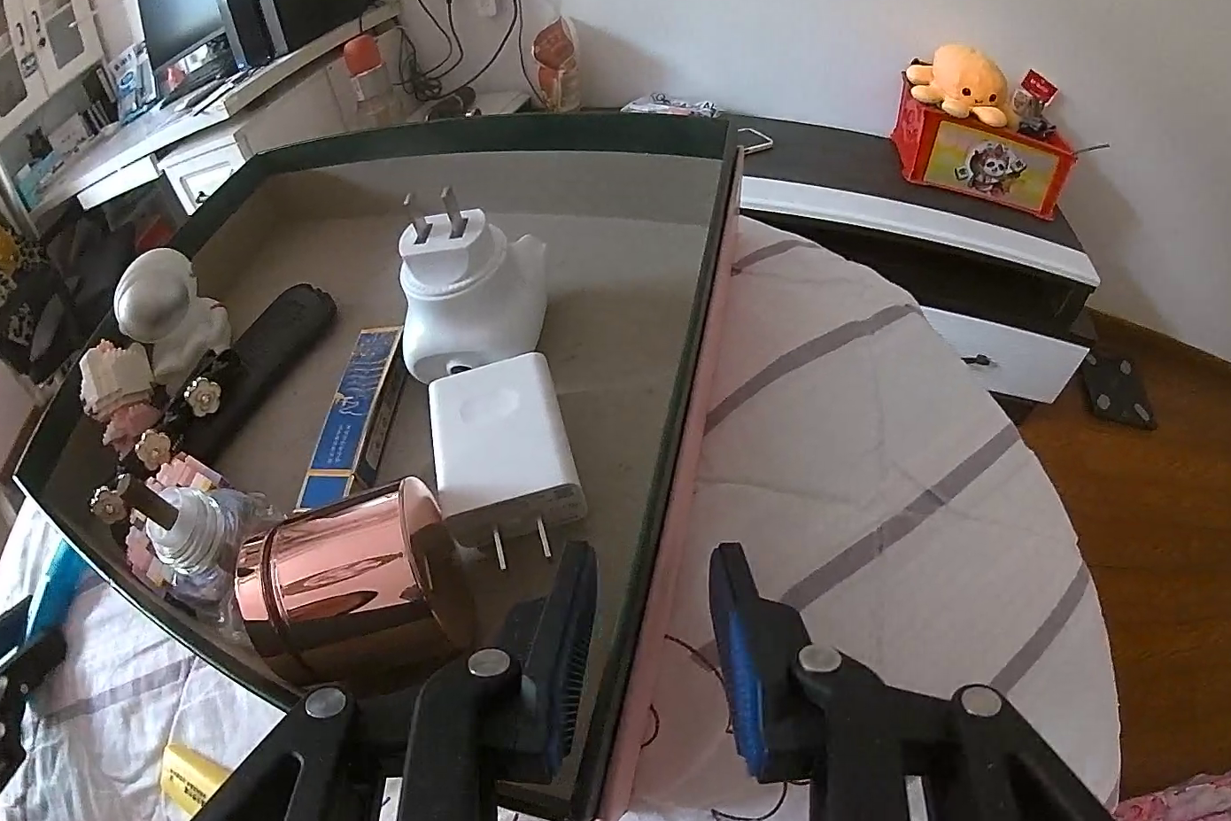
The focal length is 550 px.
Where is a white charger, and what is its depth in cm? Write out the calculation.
Location: (506, 437)
Edges: (435, 472), (566, 435)
Size in the image = √((566 - 435)² + (472 - 435)²) = 136 px
True size ≈ 3.9 cm
Depth = focal length · true size / size in the image = 550 · 3.9 / 136 = 15.8 cm
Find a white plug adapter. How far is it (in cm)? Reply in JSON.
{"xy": [470, 305], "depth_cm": 16.2}
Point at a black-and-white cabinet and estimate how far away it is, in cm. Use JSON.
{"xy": [971, 216], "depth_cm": 79.0}
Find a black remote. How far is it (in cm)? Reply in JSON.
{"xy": [271, 358], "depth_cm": 19.4}
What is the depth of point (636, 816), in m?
0.111
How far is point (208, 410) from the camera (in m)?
0.168
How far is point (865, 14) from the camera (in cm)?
76.7
